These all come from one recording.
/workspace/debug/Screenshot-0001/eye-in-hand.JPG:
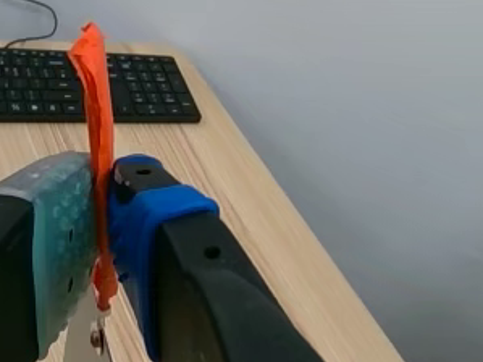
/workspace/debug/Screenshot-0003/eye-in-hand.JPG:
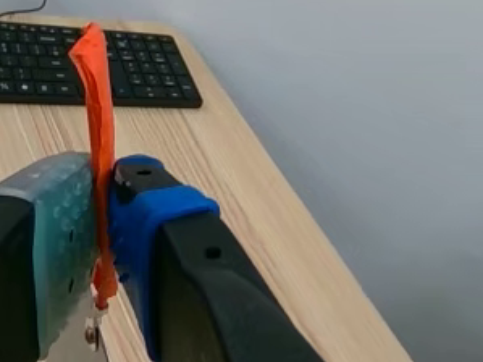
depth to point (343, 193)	87 cm
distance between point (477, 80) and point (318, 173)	23 cm
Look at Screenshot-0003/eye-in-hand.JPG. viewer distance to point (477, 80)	75 cm
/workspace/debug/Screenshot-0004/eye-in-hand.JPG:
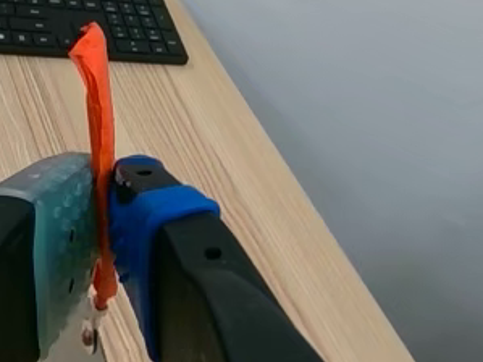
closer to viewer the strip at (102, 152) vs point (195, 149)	The strip at (102, 152)
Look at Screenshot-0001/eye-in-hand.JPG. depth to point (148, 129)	68 cm
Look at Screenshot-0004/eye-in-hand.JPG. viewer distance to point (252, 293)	8 cm
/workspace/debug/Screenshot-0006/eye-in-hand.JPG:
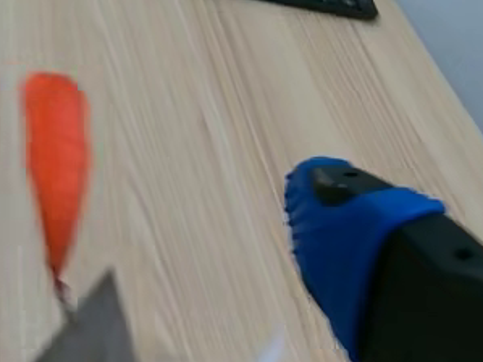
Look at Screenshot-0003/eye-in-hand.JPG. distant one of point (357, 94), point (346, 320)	Point (357, 94)
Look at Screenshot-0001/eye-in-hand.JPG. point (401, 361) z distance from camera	56 cm
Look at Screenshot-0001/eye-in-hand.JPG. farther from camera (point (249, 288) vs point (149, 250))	Point (149, 250)
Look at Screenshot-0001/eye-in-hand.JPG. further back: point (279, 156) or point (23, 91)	Point (279, 156)
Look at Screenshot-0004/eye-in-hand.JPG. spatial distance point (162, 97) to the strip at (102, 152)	48 cm
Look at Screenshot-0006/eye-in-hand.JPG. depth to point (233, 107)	44 cm
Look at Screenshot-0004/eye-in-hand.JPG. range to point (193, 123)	59 cm
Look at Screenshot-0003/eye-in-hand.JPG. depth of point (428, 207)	85 cm
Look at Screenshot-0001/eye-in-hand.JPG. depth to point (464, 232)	89 cm
